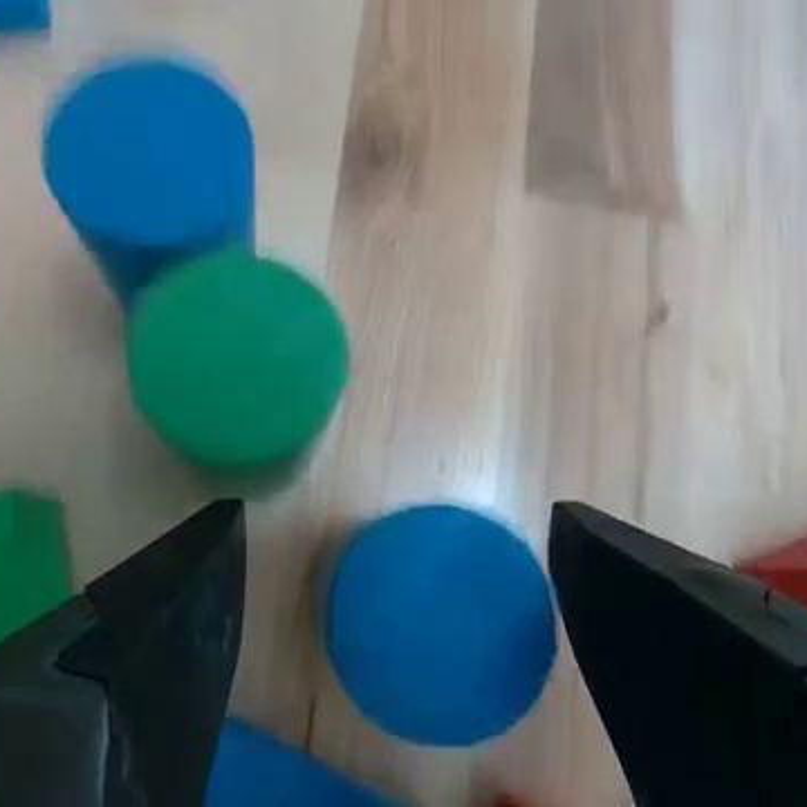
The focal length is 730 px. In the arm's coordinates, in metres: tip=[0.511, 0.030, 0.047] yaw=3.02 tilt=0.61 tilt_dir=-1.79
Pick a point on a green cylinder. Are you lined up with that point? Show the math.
Green cylinder: pixel (240, 362)
Going straight down, the gripper lands at: (416, 529)
Gap right in the image ≈ -0.027 m
Gap up in the image ≈ 0.021 m
Image right, in the arm's axes = (cos(yaw), sin(yaw)) = (cos(3.02), sin(3.02)) = (-0.993, 0.121)
Image up, in the arm's axes = (-sin(yaw), cos(yaw)) = (-0.121, -0.993)
Move = gap right × image right + gap up × image up = -0.027 × (-0.993, 0.121) + 0.021 × (-0.121, -0.993) = (0.024, -0.024) m
Goal = tip + move = (0.511, 0.030) + (0.024, -0.024) = (0.535, 0.006) m
Distance to move = √(0.024² + (-0.024)²) = 0.034 m
Lined up (within 0.02 m)? 0.034 ≥ 0.02, so no
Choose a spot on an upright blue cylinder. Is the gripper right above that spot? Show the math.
Upright blue cylinder: pixel (444, 624)
Going straight down, the gripper lands at: (416, 529)
Gap right in the image ≈ 0.001 m
Gap up in the image ≈ -0.014 m
Image right, in the arm's axes = (cos(yaw), sin(yaw)) = (cos(3.02), sin(3.02)) = (-0.993, 0.121)
Image up, in the arm's axes = (-sin(yaw), cos(yaw)) = (-0.121, -0.993)
Move = gap right × image right + gap up × image up = 0.001 × (-0.993, 0.121) + (-0.014) × (-0.121, -0.993) = (0.001, 0.014) m
Goal = tip + move = (0.511, 0.030) + (0.001, 0.014) = (0.512, 0.044) m
Distance to move = √(0.001² + 0.014²) = 0.014 m
Lined up (within 0.02 m)? 0.014 < 0.02, so yes
